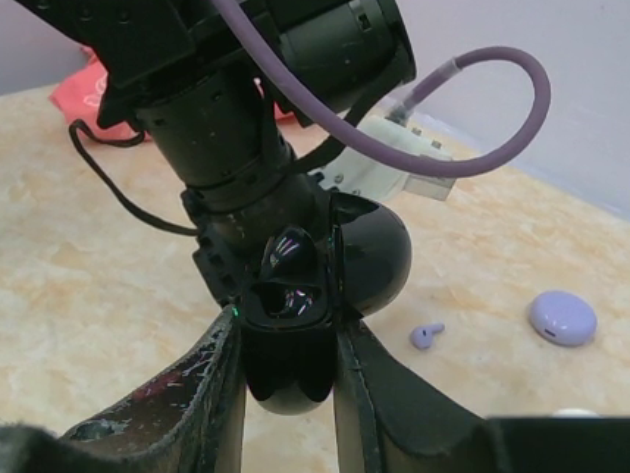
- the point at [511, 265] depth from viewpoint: 51.4 cm
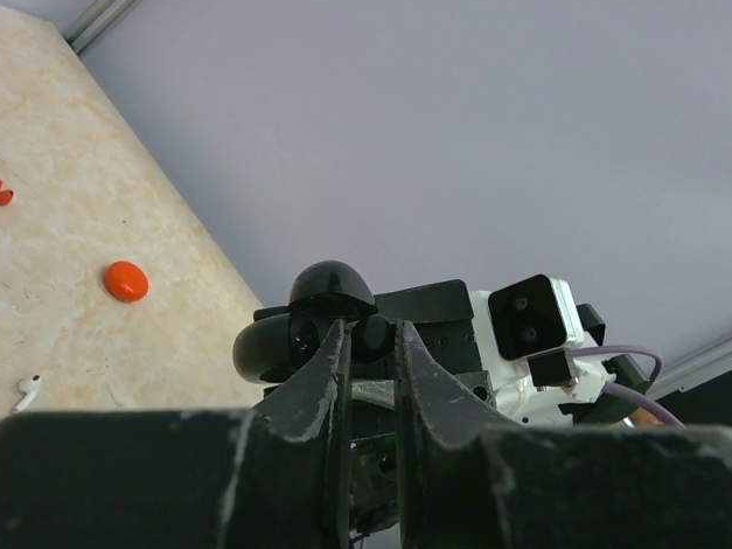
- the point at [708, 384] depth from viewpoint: 75.3 cm
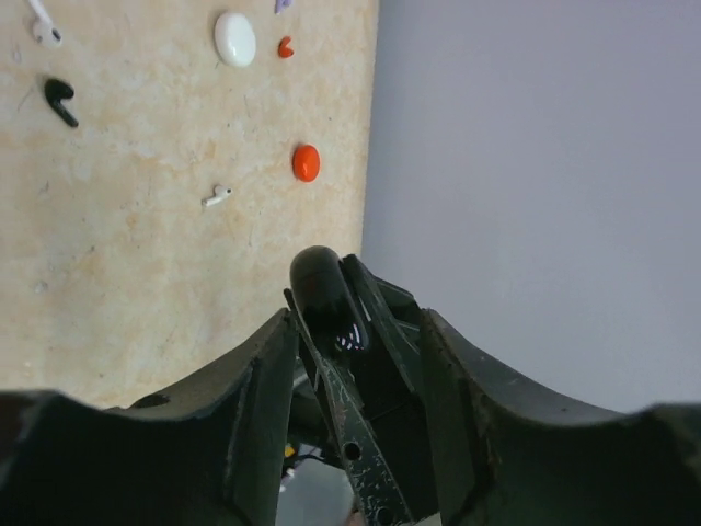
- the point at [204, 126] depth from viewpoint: 40.7 cm
